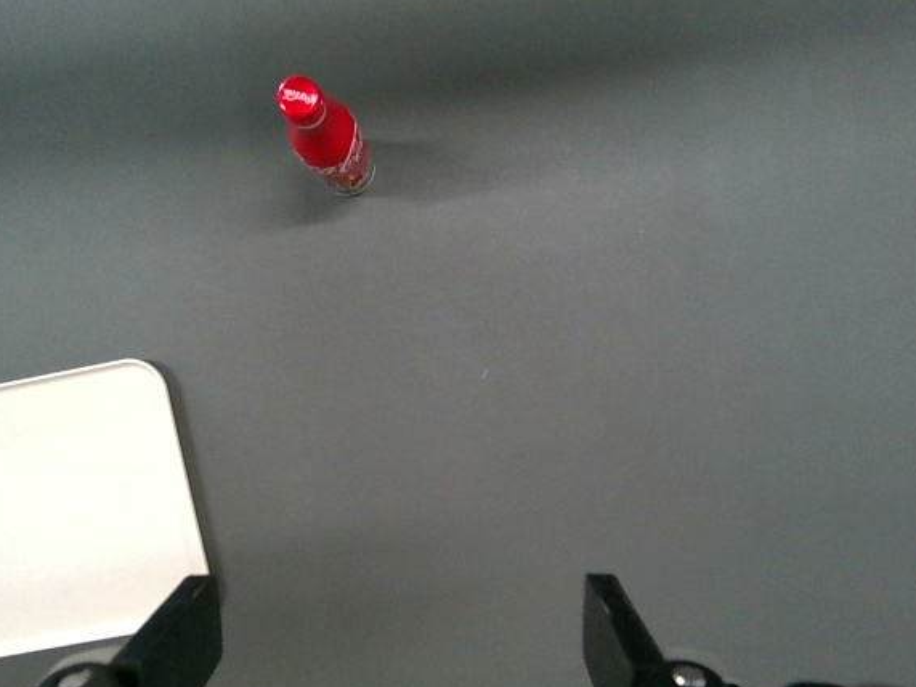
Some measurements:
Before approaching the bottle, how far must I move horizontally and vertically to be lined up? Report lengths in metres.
left by 0.068 m, up by 0.183 m

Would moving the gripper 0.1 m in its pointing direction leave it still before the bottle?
yes

